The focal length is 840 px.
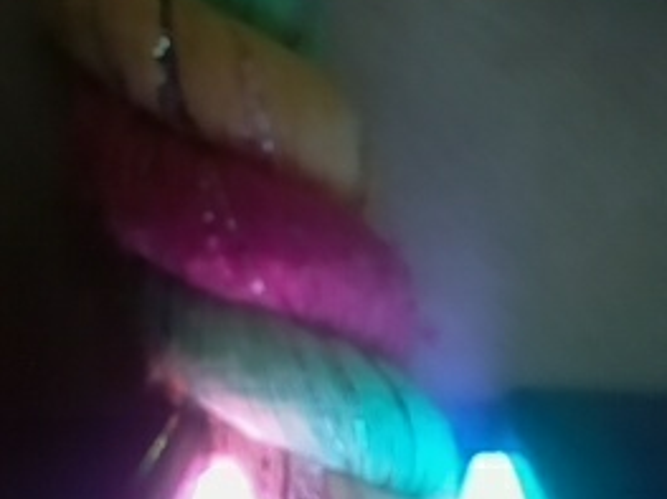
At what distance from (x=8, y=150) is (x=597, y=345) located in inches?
2.03

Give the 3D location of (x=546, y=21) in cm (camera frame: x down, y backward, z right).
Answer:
(-1.9, -7.0, 1.8)

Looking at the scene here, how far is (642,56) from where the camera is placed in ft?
0.234

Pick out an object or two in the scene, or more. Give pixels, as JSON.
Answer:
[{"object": "multicolored rope", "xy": [237, 140]}]

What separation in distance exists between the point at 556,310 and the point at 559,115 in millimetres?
16

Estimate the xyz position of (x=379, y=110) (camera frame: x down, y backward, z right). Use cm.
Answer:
(-1.1, -6.9, 0.4)

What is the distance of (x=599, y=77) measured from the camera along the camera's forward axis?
0.071 metres

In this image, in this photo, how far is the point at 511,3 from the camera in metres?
0.070

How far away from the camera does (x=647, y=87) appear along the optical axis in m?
0.071

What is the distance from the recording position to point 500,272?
0.070 m

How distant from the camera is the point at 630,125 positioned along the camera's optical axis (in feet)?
0.234

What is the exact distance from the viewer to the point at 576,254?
0.071m

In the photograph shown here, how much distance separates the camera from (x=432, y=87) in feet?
0.227
